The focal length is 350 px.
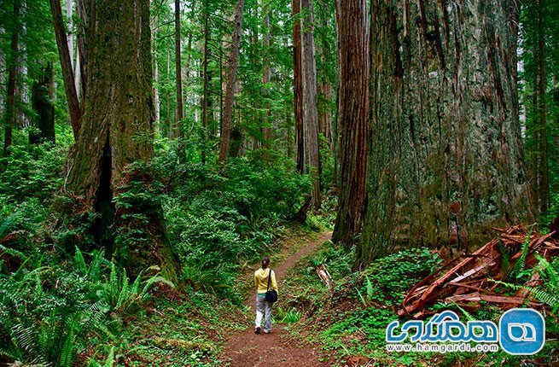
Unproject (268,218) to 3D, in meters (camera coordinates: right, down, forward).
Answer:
(-0.37, 1.20, 11.96)

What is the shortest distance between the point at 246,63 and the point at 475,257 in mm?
16407

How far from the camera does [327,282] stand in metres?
6.11

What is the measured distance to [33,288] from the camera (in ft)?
13.5

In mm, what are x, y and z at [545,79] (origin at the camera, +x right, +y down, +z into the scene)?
(8599, -3349, 11438)

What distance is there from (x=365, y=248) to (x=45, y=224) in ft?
16.2

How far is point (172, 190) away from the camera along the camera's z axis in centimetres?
618

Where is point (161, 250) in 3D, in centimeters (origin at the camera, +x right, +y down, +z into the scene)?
(-188, 107, 566)

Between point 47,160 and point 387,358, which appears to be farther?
point 47,160

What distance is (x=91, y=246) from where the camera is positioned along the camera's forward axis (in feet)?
18.1

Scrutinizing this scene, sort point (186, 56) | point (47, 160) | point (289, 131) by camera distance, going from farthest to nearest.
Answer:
point (186, 56)
point (289, 131)
point (47, 160)

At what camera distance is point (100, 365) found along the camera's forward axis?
303 centimetres

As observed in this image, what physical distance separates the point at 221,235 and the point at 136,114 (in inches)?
120

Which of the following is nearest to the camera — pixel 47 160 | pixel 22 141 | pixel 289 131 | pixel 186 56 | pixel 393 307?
pixel 393 307

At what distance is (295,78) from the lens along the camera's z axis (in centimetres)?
1612

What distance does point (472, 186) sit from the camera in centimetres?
349

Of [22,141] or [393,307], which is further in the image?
[22,141]

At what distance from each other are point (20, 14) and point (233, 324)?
33.2ft

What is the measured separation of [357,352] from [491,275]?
131cm

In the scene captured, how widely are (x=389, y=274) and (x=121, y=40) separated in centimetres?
549

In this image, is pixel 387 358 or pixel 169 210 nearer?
pixel 387 358

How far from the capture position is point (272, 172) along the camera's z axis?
13.0 m

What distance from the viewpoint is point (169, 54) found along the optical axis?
33875 mm
